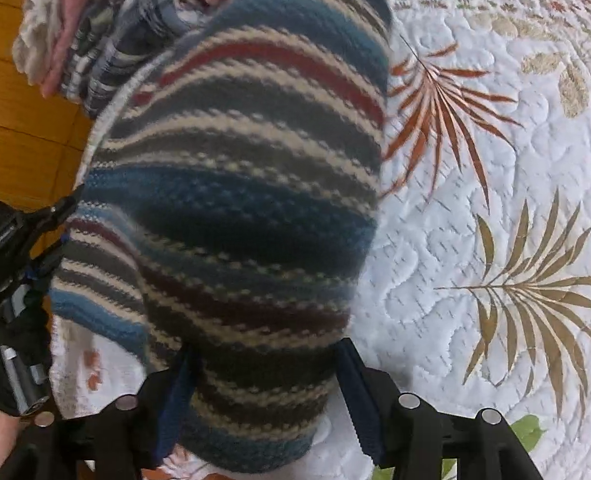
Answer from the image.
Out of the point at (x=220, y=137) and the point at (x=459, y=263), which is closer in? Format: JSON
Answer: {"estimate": "point at (x=220, y=137)"}
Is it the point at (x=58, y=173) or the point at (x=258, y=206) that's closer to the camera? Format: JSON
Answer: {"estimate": "point at (x=258, y=206)"}
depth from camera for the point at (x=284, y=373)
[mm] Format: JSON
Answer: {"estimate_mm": 107}
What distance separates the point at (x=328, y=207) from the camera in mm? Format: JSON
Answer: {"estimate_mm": 105}
